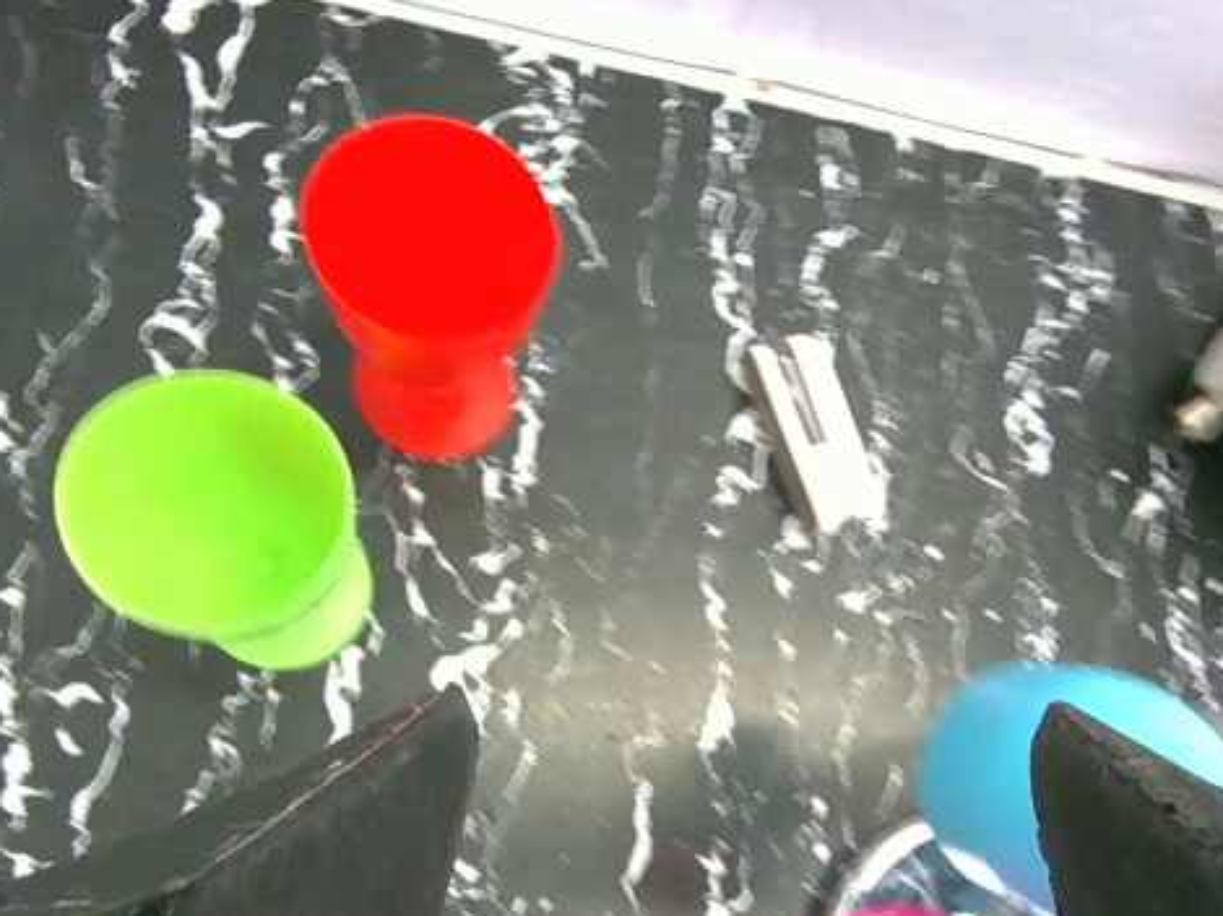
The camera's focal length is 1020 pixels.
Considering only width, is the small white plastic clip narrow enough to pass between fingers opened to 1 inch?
no
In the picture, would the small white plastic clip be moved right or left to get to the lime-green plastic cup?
left
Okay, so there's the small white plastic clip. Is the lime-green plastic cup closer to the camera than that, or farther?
closer
